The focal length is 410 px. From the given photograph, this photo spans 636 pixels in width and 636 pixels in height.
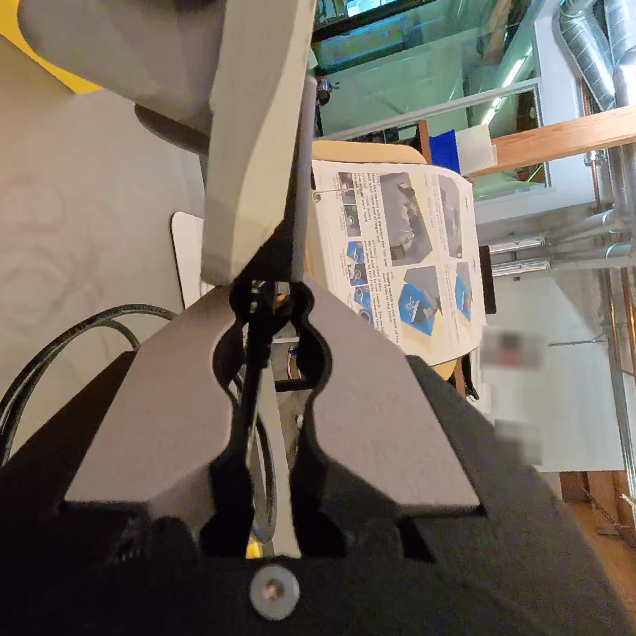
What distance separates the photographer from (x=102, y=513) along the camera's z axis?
2.32 inches

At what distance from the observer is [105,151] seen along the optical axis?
372 mm

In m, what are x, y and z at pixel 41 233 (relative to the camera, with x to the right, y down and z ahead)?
(-0.211, -0.065, 0.284)

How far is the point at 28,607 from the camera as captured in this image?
0.045 metres

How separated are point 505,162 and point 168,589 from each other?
3052 mm

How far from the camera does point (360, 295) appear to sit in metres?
0.525

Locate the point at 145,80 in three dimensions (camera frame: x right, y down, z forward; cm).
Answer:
(-3.5, -4.8, 7.7)

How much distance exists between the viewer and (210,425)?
74 mm

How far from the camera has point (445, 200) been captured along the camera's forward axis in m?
0.633

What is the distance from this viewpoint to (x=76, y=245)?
31.8cm

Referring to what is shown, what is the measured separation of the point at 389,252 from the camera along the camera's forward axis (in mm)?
558

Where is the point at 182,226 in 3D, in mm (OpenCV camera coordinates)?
(-175, -119, 501)

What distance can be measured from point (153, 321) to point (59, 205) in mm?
147

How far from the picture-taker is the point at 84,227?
13.02 inches
